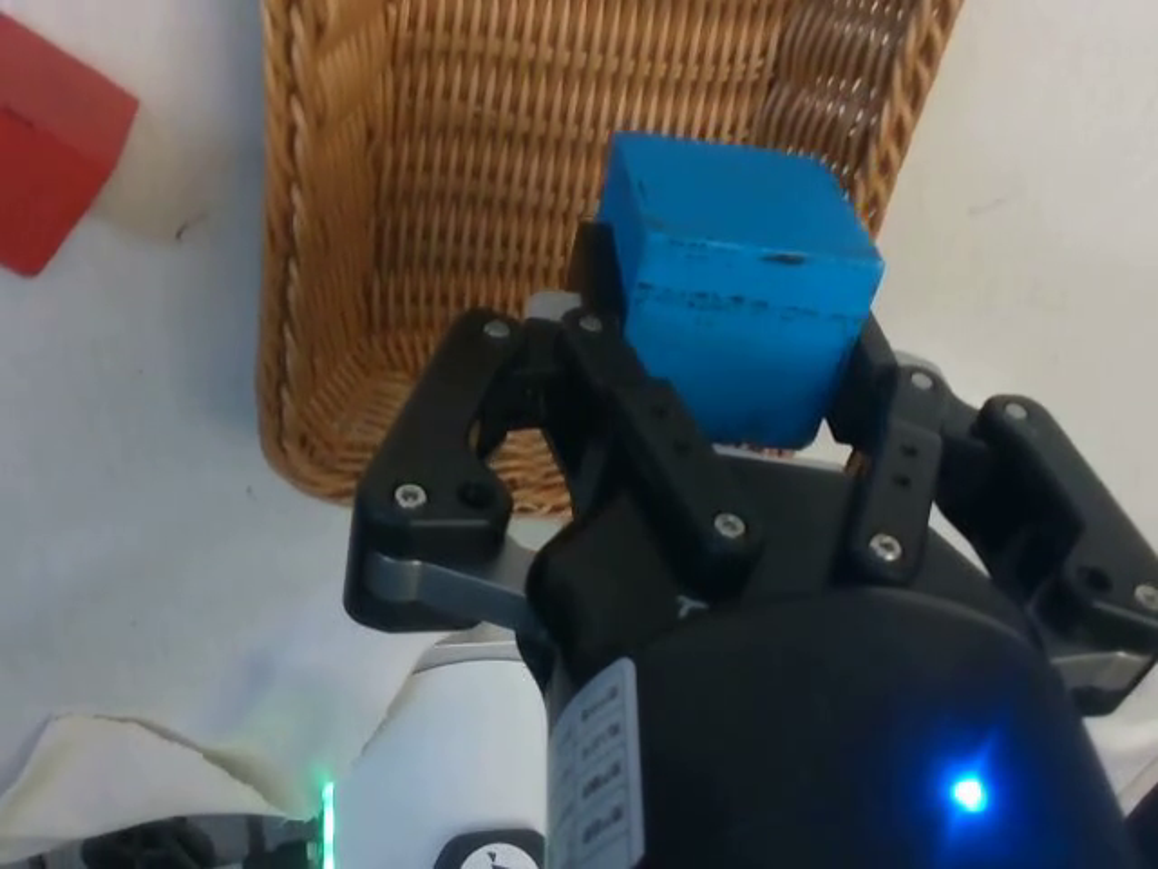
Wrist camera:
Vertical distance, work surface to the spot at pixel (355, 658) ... 0.0 cm.
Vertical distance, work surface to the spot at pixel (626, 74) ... 1.6 cm.
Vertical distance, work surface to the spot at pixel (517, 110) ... 1.5 cm.
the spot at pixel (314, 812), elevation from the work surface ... 1.8 cm.
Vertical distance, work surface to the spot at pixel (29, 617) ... 0.0 cm.
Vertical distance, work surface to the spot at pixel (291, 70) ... 6.2 cm.
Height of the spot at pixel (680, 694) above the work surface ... 29.8 cm.
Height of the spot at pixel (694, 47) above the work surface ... 1.6 cm.
